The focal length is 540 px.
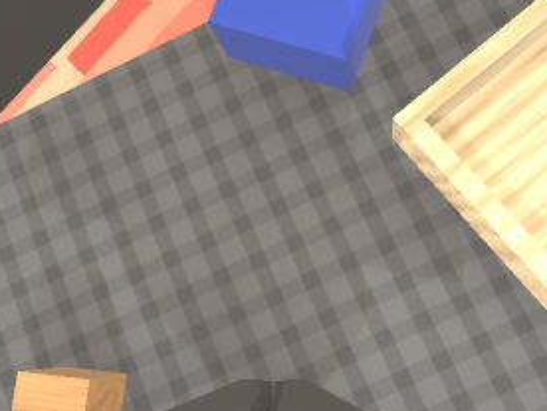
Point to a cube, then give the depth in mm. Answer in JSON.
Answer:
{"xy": [64, 410], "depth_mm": 123}

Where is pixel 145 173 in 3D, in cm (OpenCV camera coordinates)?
(-3.4, -0.8, 15.2)

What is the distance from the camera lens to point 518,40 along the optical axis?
0.408ft

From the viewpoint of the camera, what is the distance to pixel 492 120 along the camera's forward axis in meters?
0.132

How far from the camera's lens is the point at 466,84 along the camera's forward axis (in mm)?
125

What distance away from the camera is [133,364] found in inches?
5.53

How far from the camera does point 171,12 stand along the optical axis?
0.531 ft

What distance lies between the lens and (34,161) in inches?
6.29

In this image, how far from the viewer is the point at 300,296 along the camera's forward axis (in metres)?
0.135

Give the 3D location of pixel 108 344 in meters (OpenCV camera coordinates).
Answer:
(-0.042, 0.036, 0.143)

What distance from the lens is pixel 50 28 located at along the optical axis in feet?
2.012

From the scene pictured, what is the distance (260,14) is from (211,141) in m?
0.036
